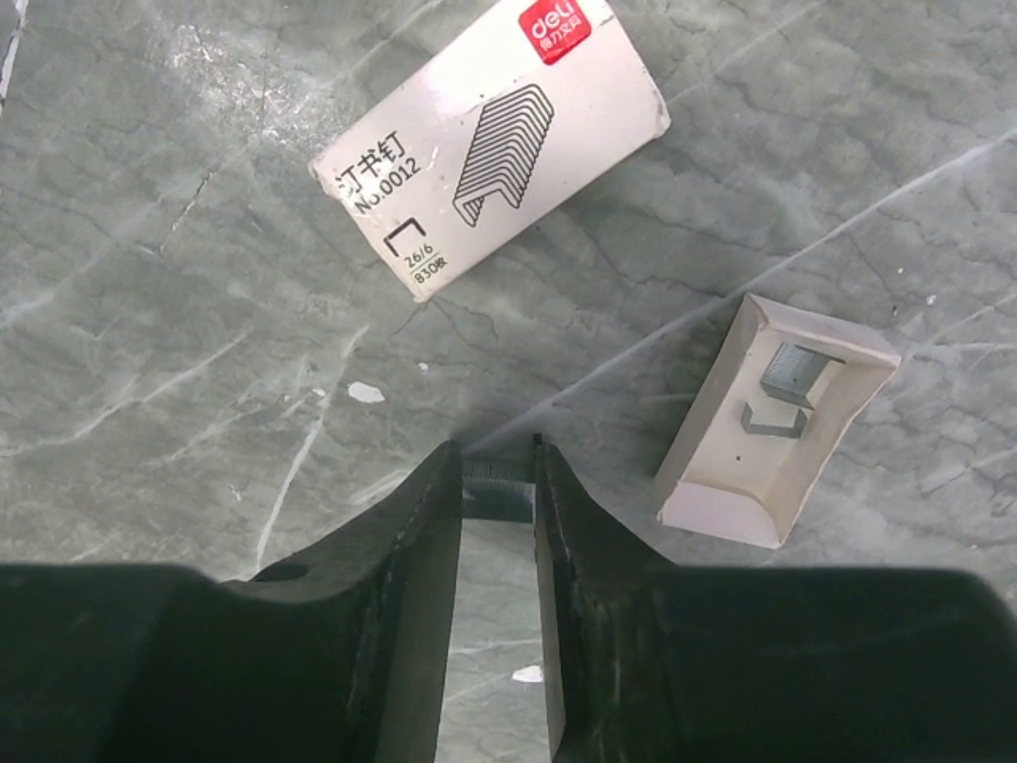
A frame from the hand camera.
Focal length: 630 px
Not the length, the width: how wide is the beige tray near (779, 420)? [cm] around 3 cm
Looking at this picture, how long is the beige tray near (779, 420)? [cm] around 5 cm
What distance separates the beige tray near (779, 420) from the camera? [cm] around 14 cm
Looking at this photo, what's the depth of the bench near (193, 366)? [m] around 0.14 m
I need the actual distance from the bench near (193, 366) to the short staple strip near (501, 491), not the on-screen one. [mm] around 76 mm
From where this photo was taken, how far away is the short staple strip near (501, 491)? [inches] around 6 in
